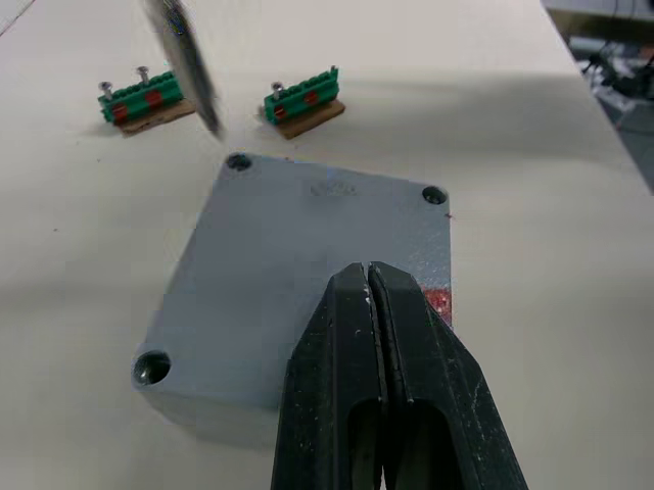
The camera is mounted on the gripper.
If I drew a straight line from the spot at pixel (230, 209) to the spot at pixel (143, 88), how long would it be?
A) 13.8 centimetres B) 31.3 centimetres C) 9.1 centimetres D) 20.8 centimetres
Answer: A)
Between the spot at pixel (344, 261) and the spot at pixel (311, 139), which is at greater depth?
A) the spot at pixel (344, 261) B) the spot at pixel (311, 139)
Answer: B)
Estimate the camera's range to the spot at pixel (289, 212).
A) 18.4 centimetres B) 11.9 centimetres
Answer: B)
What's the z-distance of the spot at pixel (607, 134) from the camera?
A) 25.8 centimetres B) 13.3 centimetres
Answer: A)
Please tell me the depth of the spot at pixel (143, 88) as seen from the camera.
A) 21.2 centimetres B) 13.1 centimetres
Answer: A)
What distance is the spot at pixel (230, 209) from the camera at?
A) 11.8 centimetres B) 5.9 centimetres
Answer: A)
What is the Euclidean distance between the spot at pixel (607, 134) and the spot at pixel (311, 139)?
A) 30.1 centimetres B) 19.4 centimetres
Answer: B)
